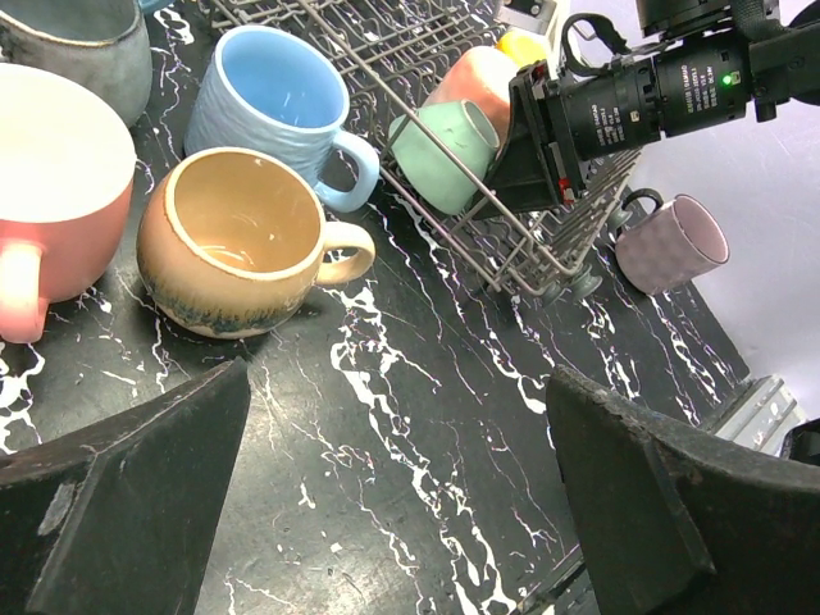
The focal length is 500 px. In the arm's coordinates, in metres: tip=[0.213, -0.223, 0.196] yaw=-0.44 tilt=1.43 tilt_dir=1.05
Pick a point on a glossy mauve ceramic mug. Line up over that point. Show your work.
Glossy mauve ceramic mug: at (67, 147)
Spot straight below the gripper: (237, 486)
Error right in the picture ≈ -0.120 m
Error up in the picture ≈ 0.108 m
Picture right, in the arm's axes = (cos(yaw), sin(yaw)) = (cos(-0.44), sin(-0.44)) = (0.905, -0.426)
Picture up, in the arm's axes = (-sin(yaw), cos(yaw)) = (0.426, 0.905)
Move = error right × picture right + error up × picture up = -0.120 × (0.905, -0.426) + 0.108 × (0.426, 0.905) = (-0.063, 0.149) m
New position = tip + move = (0.213, -0.223) + (-0.063, 0.149) = (0.150, -0.074) m
Length of the move = √((-0.063)² + 0.149²) = 0.162 m
Lined up before the move (within 0.02 m)? 0.162 ≥ 0.02, so no
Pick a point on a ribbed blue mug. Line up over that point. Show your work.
Ribbed blue mug: at (272, 96)
Spot straight below the gripper: (237, 486)
Error right in the picture ≈ -0.034 m (measured parallel to the ground, though from here the point appears right of the landing spot)
Error up in the picture ≈ 0.267 m
Picture right, in the arm's axes = (cos(yaw), sin(yaw)) = (cos(-0.44), sin(-0.44)) = (0.905, -0.426)
Picture up, in the arm's axes = (-sin(yaw), cos(yaw)) = (0.426, 0.905)
Move = error right × picture right + error up × picture up = -0.034 × (0.905, -0.426) + 0.267 × (0.426, 0.905) = (0.083, 0.256) m
New position = tip + move = (0.213, -0.223) + (0.083, 0.256) = (0.296, 0.033) m
Length of the move = √(0.083² + 0.256²) = 0.269 m
Lined up before the move (within 0.02 m)? 0.269 ≥ 0.02, so no
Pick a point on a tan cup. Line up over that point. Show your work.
Tan cup: at (235, 237)
Spot straight below the gripper: (237, 486)
Error right in the picture ≈ -0.035 m
Error up in the picture ≈ 0.147 m
Picture right, in the arm's axes = (cos(yaw), sin(yaw)) = (cos(-0.44), sin(-0.44)) = (0.905, -0.426)
Picture up, in the arm's axes = (-sin(yaw), cos(yaw)) = (0.426, 0.905)
Move = error right × picture right + error up × picture up = -0.035 × (0.905, -0.426) + 0.147 × (0.426, 0.905) = (0.031, 0.148) m
New position = tip + move = (0.213, -0.223) + (0.031, 0.148) = (0.244, -0.075) m
Length of the move = √(0.031² + 0.148²) = 0.151 m
Lined up before the move (within 0.02 m)? 0.151 ≥ 0.02, so no
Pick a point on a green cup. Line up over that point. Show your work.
Green cup: at (456, 122)
Spot straight below the gripper: (237, 486)
Error right in the picture ≈ 0.097 m
Error up in the picture ≈ 0.264 m
Picture right, in the arm's axes = (cos(yaw), sin(yaw)) = (cos(-0.44), sin(-0.44)) = (0.905, -0.426)
Picture up, in the arm's axes = (-sin(yaw), cos(yaw)) = (0.426, 0.905)
Move = error right × picture right + error up × picture up = 0.097 × (0.905, -0.426) + 0.264 × (0.426, 0.905) = (0.200, 0.198) m
New position = tip + move = (0.213, -0.223) + (0.200, 0.198) = (0.413, -0.025) m
Length of the move = √(0.200² + 0.198²) = 0.281 m
Lined up before the move (within 0.02 m)? 0.281 ≥ 0.02, so no
